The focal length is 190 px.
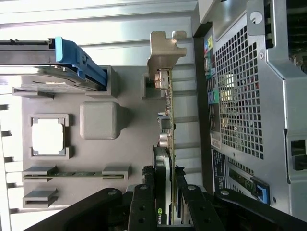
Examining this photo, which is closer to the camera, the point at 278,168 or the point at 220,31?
the point at 278,168

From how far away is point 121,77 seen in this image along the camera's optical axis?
27.9cm

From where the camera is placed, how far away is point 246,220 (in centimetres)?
8.9

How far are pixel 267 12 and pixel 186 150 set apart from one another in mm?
201

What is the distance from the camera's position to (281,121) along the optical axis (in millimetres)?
123

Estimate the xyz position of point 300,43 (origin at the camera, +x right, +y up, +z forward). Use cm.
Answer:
(20.9, 10.5, 26.5)

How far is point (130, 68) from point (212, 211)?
23.4 centimetres

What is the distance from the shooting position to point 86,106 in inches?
5.53

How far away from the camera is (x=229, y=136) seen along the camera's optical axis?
20.9 cm

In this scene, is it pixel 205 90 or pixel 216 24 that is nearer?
pixel 216 24

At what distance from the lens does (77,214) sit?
0.08m

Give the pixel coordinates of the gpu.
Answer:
(169, 113)

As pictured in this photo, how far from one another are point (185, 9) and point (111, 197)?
0.28 m

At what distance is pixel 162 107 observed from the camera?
0.28 meters

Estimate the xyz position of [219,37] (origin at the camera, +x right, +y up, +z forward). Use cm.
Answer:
(7.7, 9.3, 21.8)

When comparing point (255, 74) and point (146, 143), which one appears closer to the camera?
point (255, 74)

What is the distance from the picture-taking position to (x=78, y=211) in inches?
3.33

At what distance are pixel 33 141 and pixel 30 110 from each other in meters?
0.05
